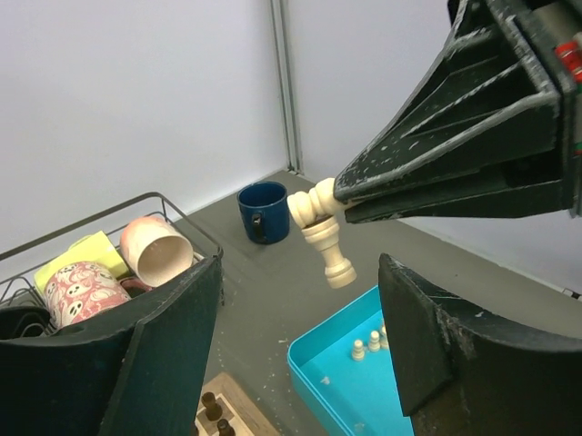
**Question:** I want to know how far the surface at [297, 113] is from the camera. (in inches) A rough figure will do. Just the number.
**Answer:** 33

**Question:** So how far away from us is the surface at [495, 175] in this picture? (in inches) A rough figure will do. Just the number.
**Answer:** 5

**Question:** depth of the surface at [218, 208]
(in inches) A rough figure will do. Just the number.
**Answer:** 30

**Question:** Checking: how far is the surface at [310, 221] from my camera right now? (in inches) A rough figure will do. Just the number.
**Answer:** 6

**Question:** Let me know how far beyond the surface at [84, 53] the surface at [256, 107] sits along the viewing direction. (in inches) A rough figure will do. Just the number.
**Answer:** 10

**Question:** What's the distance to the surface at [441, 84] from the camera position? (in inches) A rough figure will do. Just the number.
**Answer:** 6

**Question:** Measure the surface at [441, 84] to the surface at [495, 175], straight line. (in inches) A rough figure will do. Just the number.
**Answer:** 2

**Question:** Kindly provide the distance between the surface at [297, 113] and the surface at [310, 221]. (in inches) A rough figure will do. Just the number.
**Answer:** 28

